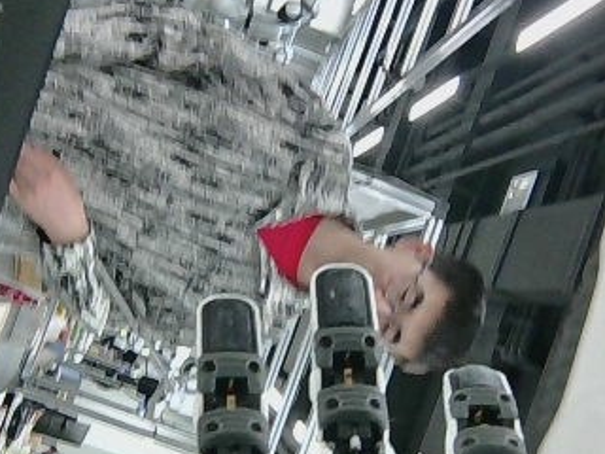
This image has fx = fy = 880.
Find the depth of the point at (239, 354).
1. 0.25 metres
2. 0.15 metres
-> 1
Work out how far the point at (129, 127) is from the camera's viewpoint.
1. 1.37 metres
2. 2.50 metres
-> 1
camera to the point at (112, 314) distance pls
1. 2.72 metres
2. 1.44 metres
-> 2
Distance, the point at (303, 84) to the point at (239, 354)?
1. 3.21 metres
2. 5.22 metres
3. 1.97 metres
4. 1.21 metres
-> 4
